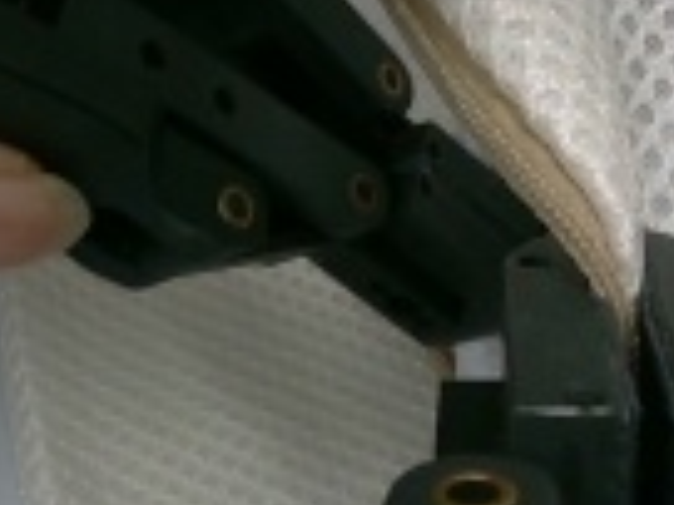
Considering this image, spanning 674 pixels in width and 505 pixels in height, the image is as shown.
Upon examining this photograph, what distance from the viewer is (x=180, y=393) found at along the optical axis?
0.18 metres

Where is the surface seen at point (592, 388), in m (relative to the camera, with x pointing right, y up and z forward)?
(0.019, -0.010, 0.079)

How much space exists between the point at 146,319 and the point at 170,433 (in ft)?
0.07

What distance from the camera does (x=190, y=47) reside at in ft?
0.41

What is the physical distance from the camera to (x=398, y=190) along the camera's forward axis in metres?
0.15

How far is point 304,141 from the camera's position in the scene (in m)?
0.13

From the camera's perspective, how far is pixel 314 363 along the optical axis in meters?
0.18

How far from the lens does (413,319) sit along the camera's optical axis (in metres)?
0.16

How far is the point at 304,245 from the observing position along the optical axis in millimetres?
138

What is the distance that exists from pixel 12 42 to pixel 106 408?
0.09 meters

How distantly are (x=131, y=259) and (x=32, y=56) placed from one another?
1.05 inches

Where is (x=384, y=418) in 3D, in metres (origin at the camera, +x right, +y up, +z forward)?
(0.008, -0.027, 0.177)

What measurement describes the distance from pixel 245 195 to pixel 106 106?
0.02 meters

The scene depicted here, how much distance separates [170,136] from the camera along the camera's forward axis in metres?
0.12

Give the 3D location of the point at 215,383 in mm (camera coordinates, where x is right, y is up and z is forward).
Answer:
(-19, -22, 185)

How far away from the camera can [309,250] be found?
0.14m

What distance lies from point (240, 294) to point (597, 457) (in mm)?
116
